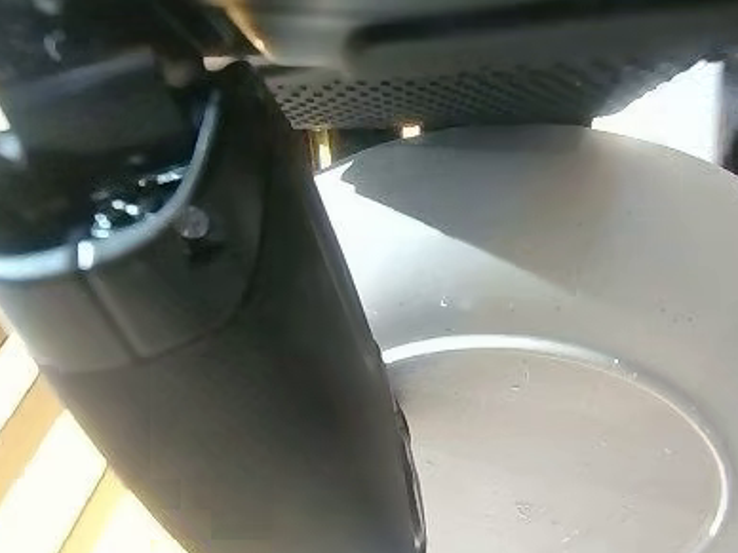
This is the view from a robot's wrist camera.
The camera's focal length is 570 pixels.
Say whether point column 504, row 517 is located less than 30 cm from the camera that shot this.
yes
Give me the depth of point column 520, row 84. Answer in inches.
Its depth is about 3.2 in.
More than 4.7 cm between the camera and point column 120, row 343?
yes
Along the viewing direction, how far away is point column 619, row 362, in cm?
The depth is 10.8 cm.
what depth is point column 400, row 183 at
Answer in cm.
Its depth is about 12.0 cm.
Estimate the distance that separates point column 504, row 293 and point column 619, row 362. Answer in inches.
approx 1.0 in
